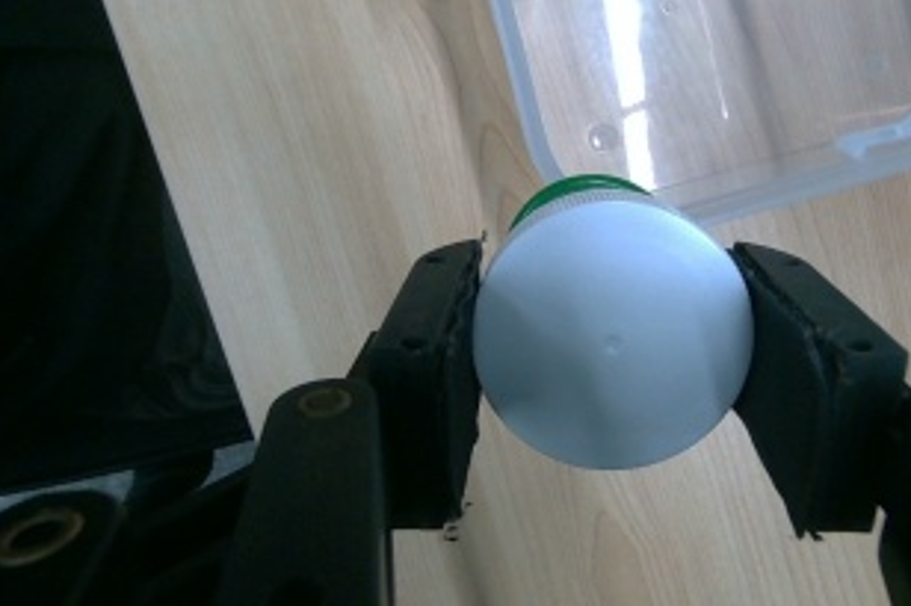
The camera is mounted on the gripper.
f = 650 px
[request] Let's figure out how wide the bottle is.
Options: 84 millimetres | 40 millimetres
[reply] 40 millimetres
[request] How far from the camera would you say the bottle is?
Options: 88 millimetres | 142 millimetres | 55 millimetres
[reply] 88 millimetres
